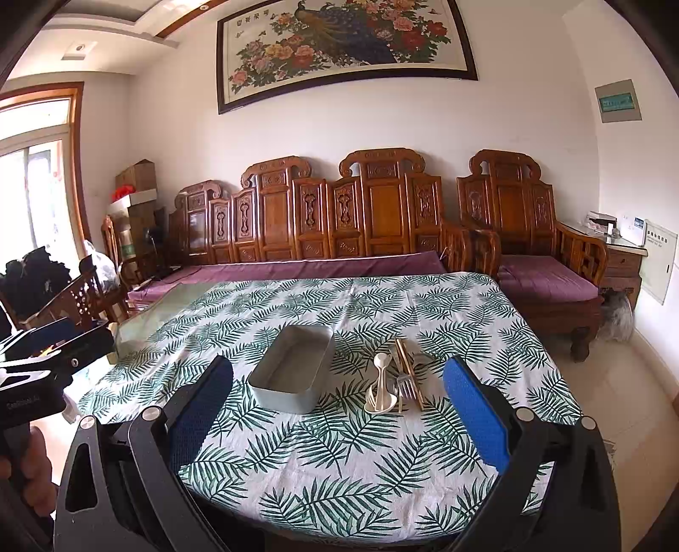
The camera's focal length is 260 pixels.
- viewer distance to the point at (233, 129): 152.6 centimeters
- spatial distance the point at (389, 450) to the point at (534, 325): 95.4 centimeters
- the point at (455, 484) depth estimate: 24.7 centimeters
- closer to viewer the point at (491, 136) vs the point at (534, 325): the point at (534, 325)
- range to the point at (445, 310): 66.9 centimeters
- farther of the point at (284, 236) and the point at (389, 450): the point at (284, 236)
